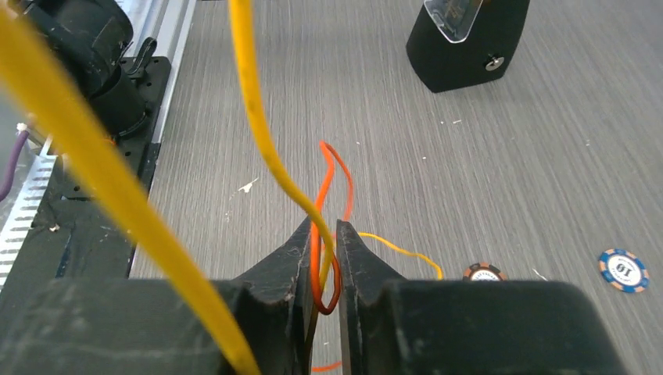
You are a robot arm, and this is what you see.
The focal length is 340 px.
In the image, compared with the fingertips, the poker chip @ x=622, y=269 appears lower.
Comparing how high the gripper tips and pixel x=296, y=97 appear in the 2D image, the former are lower.
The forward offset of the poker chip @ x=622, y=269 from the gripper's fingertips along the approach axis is 5.6 cm.
